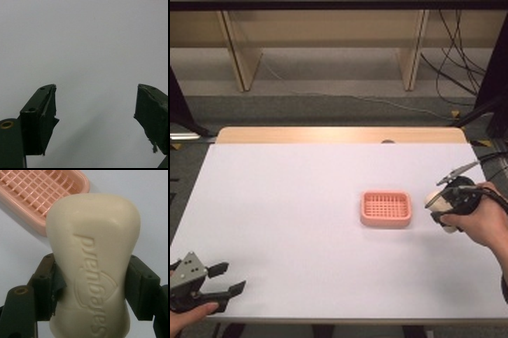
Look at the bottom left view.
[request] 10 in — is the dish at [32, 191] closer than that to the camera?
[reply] Yes
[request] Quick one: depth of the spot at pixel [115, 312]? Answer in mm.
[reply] 79
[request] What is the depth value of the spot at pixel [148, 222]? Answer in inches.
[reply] 8.7
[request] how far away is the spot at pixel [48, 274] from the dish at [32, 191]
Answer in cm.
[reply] 15.2
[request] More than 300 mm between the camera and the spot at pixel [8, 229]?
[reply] No
